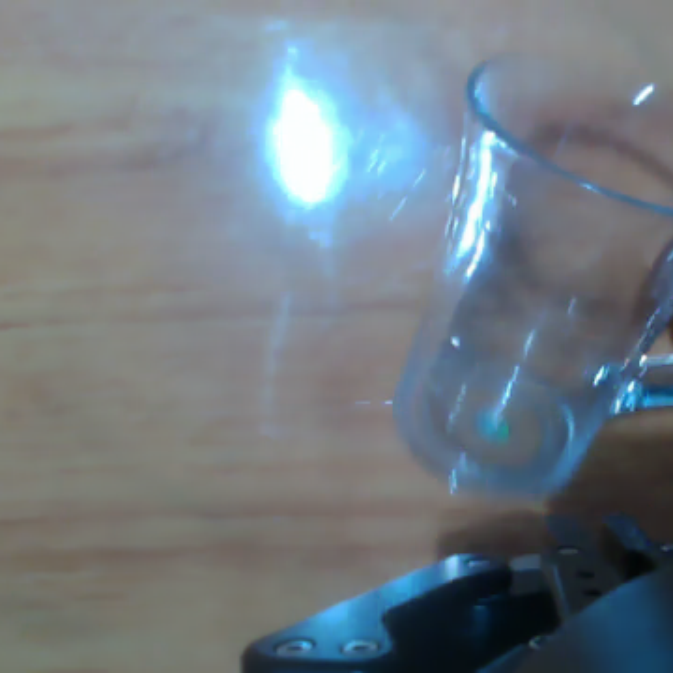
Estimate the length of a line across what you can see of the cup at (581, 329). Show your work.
Real size ≈ 17.4 cm
Edges: (544, 494), (640, 75)
Size in pixels = sqrt((640 - 544)^2 + (494 - 75)^2) = 430 px
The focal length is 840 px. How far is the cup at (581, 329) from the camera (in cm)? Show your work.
Depth = focal length * real size / size in pixels = 840 * 17.4 / 430 = 34.0 cm
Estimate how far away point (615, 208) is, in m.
0.336
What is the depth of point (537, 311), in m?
0.341
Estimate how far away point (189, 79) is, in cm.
33.3
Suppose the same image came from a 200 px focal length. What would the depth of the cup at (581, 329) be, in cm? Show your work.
Depth = focal length * real size / size in pixels = 200 * 17.4 / 430 = 8.1 cm
